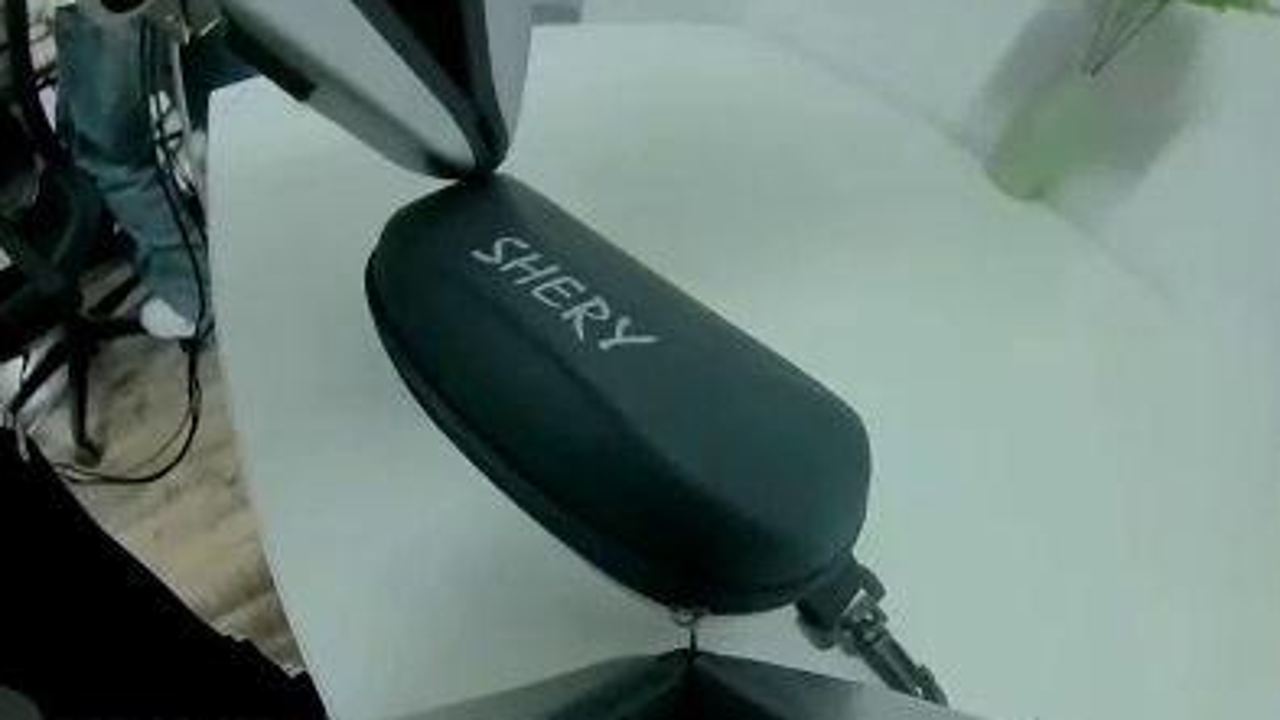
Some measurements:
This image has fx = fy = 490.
Question: Any idea how wide the case is in centimeters?
Answer: 7.2

